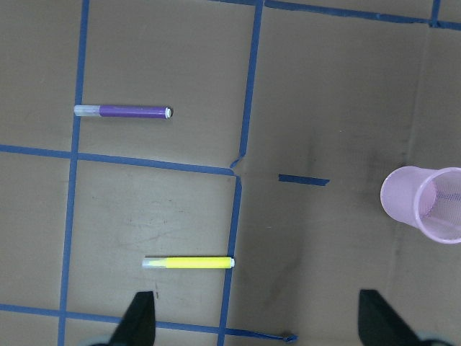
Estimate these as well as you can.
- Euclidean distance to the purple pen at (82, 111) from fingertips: 403 millimeters
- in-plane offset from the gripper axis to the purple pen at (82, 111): left by 221 millimeters; up by 113 millimeters
